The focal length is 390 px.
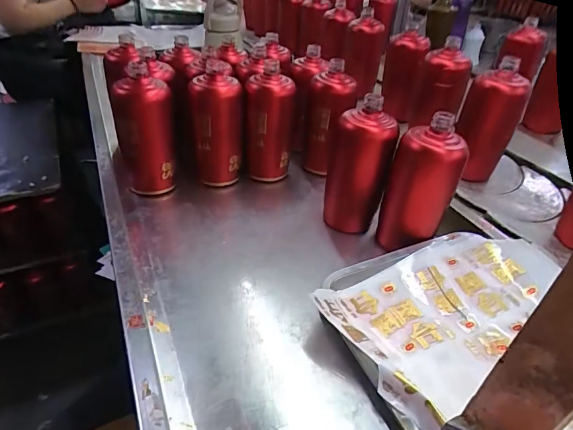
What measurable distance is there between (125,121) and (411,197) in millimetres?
413

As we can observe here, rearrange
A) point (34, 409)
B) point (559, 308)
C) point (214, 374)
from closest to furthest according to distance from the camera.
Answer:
point (559, 308), point (214, 374), point (34, 409)

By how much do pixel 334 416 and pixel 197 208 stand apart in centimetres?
36.3

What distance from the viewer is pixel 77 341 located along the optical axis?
1.121m

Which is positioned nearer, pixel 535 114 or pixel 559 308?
pixel 559 308

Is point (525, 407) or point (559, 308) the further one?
point (525, 407)

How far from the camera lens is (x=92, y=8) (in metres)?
1.485

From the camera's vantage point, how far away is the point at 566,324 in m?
0.190

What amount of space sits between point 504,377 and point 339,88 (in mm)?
530

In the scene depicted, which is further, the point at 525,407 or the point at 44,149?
the point at 44,149

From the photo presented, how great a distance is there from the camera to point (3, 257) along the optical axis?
1026mm

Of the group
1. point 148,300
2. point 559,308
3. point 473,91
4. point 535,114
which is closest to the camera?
point 559,308

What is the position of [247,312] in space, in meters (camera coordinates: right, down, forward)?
(-0.043, 0.109, 0.437)

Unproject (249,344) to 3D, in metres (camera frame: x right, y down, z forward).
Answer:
(-0.038, 0.136, 0.409)

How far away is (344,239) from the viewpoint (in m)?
0.579

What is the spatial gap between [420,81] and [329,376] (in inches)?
23.46

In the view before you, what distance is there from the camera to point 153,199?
2.039ft

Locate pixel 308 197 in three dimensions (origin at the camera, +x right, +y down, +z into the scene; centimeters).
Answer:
(3.6, -3.0, 65.8)

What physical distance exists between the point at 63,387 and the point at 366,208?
1.023m

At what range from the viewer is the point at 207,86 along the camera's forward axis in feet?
1.863

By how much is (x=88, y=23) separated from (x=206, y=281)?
132.1 cm

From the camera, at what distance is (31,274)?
106.4cm

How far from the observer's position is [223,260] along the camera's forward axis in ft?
1.670
